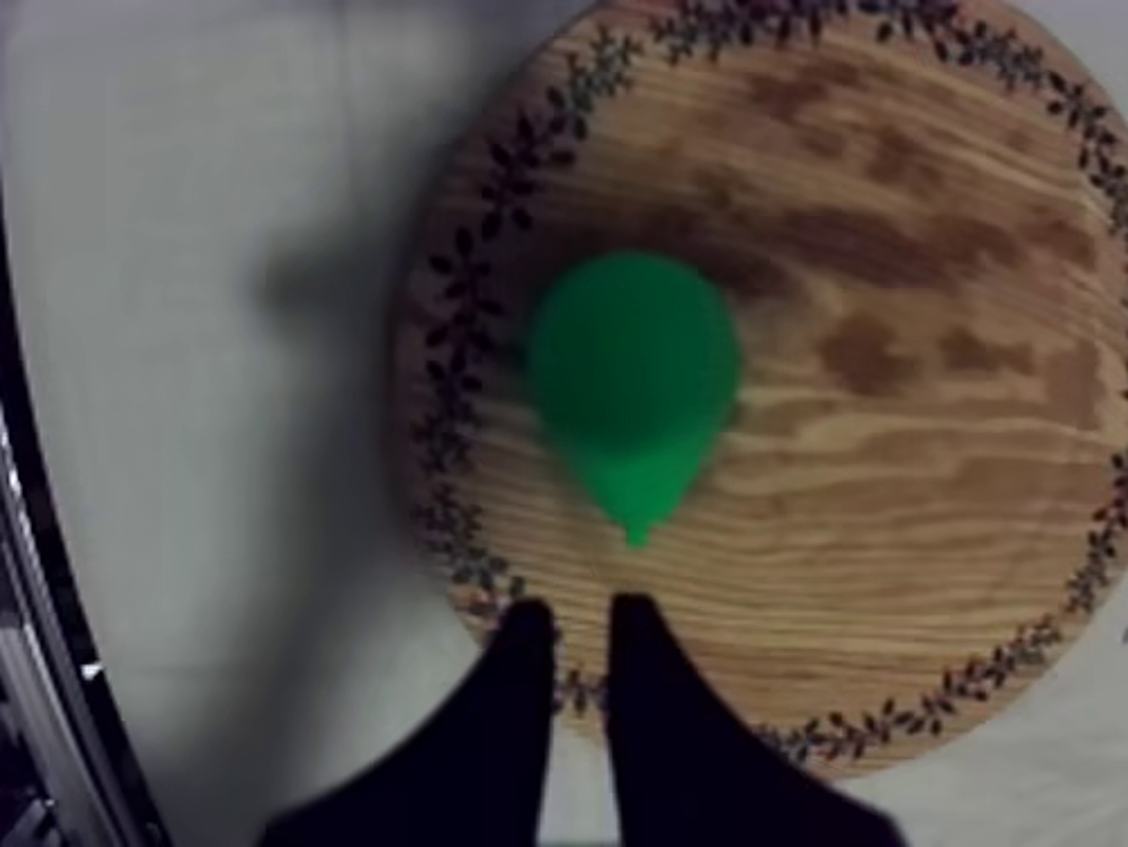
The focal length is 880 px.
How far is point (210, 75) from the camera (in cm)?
24.3
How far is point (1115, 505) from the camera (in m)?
0.32
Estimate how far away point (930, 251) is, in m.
0.29
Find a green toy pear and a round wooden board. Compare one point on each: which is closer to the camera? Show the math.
Green toy pear: at (633, 372), depth ≈ 23.5 cm
Round wooden board: at (917, 451), depth ≈ 30.5 cm
Depths: 23.5 < 30.5
Answer: green toy pear
